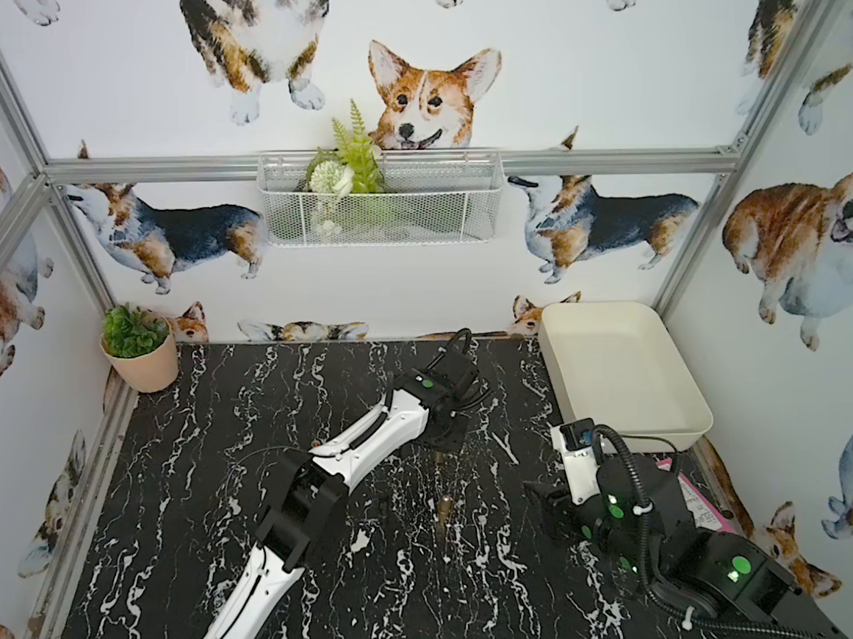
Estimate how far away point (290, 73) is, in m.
0.847
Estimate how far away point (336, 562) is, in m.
0.913
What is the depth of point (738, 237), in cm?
98.8
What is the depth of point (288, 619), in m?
0.857
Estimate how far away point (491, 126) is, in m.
0.921
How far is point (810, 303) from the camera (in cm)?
84.5
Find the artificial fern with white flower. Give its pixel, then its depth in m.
(350, 165), 0.834 m
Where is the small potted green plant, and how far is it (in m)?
(140, 344), 1.052 m
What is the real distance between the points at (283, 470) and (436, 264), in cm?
64.0
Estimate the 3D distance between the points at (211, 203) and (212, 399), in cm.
38.6
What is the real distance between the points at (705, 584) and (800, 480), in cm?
45.9
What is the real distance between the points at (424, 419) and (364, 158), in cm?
40.9
